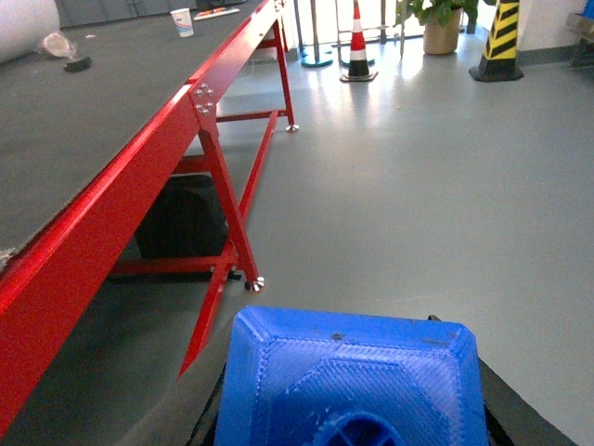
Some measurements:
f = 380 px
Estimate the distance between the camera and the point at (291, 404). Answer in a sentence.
The camera is 6.0 centimeters from the point at (291, 404).
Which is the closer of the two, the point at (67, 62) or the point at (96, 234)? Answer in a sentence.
The point at (96, 234) is closer.
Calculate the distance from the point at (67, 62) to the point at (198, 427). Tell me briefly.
160.2 centimeters or so.
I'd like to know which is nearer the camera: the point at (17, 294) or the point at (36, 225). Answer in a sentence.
The point at (17, 294) is nearer.
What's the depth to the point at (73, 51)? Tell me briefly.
Maybe 135.6 centimeters.
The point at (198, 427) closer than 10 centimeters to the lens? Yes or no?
yes
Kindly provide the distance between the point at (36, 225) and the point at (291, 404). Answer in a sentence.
It comes to 57.0 centimeters.
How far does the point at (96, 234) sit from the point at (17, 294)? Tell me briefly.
About 15.3 centimeters.
